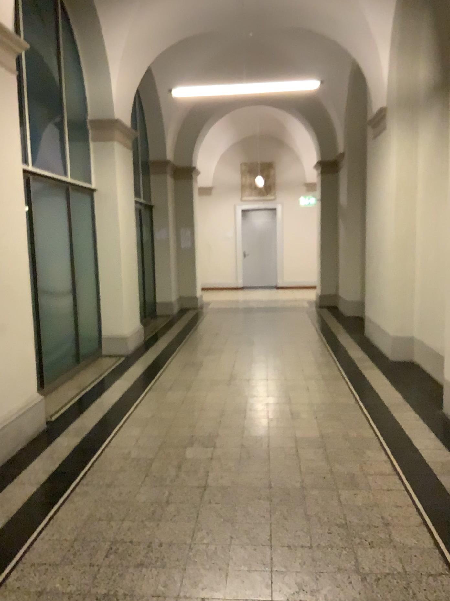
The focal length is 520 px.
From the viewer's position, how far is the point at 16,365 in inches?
152

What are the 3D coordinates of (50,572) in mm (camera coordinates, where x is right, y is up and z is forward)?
(-811, -1259, 2413)

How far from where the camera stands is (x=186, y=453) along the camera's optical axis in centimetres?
370

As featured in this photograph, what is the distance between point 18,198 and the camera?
382cm

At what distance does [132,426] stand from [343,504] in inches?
76.1

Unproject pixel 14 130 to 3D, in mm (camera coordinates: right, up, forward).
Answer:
(-1537, 1240, 3767)

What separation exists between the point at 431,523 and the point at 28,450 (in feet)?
8.97

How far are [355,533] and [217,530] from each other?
710 millimetres

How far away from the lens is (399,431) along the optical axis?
3.99m

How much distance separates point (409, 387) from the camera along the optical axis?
491cm

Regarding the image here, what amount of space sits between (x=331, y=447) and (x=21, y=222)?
111 inches

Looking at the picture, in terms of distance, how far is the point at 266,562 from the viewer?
2450mm

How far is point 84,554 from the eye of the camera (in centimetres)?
253

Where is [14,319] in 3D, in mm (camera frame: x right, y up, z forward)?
(-1561, -140, 3834)

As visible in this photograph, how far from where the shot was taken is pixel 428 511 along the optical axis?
2.87 metres

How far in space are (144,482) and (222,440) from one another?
803 mm

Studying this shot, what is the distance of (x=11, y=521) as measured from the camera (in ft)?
9.29

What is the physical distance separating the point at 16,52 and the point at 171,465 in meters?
3.09
